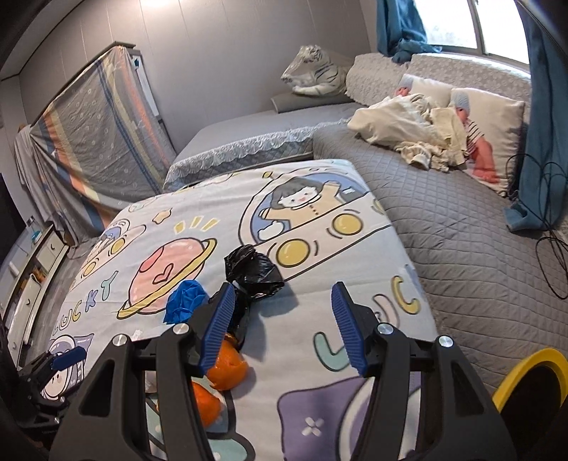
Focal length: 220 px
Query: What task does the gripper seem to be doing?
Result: Tidying items on a table
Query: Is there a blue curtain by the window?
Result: Yes, a blue curtain hangs by the window.
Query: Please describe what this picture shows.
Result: Black gripper fingers reach over a table with a cartoon-print cover holding orange round items and crumpled black and blue plastic, with a grey quilted seat or bed behind it.
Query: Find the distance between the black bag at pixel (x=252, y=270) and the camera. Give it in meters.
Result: 0.24 m
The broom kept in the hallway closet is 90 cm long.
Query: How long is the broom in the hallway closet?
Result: 90 cm
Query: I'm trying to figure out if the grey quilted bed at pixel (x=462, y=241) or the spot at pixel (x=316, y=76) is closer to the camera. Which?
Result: The grey quilted bed
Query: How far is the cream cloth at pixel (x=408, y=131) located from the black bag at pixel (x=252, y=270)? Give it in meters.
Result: 0.80 m
